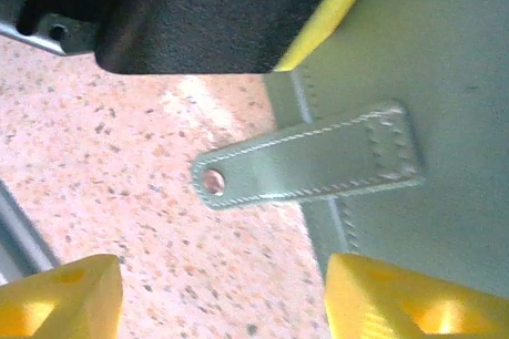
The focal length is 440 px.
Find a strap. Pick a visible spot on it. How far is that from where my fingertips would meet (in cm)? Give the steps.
Where the fingertips would meet: pixel (223, 275), depth ~ 9.3 cm
Strap: pixel (359, 153), depth ~ 13.1 cm
Ahead = object depth - fingertip depth = 13.1 - 9.3 = 3.8 cm
Right of the fingertips ~ 4.2 cm
Down from the fingertips ~ -2.3 cm
Total distance = sqrt(ahead**2 + right**2 + down**2) = sqrt(3.8**2 + 4.2**2 + (-2.3)**2) = 6.1 cm
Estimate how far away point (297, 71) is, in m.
0.139
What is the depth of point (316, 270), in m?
0.148
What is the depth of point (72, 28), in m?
0.079
